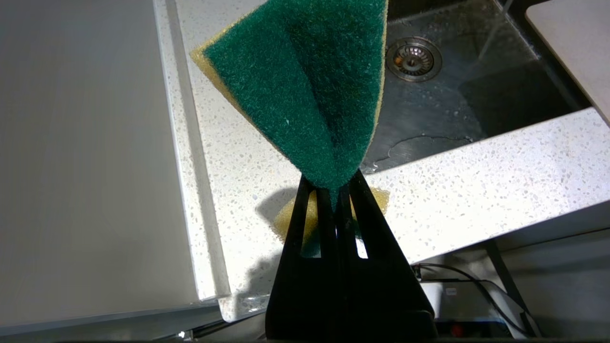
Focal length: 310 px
The surface at (182, 35) is it farther from camera than the surface at (269, 178)? Answer: yes
What distance is the surface at (468, 128) from the camera at? Use cm. Number only. Answer: 59.4
What's the as-the-crow-flies distance from the surface at (480, 151) to the surface at (182, 35)? Use cm. Number only. Answer: 42.4
Camera-to-surface at (557, 21) range? Use cm. Number only. Answer: 40.2
